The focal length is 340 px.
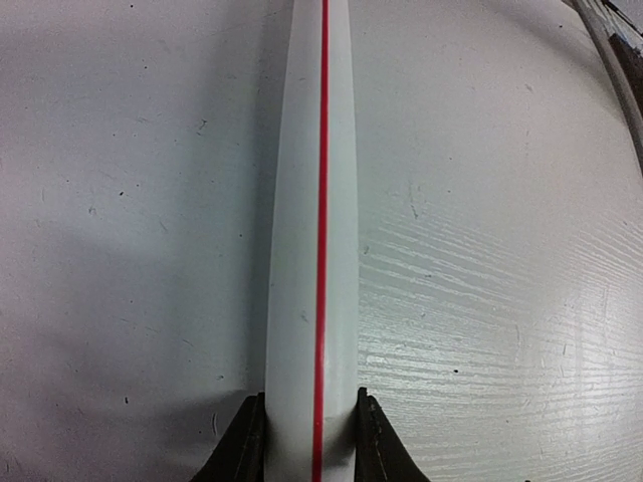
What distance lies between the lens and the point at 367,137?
0.132 meters

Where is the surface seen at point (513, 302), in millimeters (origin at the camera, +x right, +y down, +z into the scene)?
(82, 28, 121)

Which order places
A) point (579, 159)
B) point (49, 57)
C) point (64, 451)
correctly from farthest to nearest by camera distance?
point (579, 159) > point (49, 57) > point (64, 451)

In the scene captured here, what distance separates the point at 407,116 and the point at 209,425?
0.141 metres

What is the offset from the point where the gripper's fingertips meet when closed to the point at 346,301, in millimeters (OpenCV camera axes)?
(10, -32, 7)

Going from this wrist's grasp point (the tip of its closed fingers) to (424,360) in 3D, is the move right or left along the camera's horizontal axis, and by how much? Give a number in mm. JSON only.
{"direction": "right", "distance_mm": 38}

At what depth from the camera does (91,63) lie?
0.404ft

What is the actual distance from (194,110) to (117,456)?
128mm

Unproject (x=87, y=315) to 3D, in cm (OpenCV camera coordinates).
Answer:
(-7.4, 2.7, 9.4)

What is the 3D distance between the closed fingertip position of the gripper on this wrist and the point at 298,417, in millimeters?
11

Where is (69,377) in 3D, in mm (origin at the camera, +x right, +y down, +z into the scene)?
(-80, 47, 86)

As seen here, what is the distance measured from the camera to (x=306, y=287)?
98 mm

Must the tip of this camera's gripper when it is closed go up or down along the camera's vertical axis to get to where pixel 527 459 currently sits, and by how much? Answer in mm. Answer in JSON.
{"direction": "down", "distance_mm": 42}

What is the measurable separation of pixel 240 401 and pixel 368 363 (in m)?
0.042

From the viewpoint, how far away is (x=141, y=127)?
11.7 cm

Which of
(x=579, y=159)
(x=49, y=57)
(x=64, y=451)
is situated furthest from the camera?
(x=579, y=159)

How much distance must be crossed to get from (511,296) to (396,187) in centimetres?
6.6

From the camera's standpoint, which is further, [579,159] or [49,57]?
[579,159]

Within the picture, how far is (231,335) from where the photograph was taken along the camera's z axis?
0.101 metres

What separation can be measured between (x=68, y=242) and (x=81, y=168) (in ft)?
0.096

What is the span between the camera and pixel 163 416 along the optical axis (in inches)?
3.50

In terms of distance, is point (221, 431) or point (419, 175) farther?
point (419, 175)

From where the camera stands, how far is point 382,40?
154mm

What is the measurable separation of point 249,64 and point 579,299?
0.189m

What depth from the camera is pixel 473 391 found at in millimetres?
108

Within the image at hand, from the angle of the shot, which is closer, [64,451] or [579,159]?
[64,451]

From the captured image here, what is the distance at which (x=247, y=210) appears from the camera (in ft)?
0.374
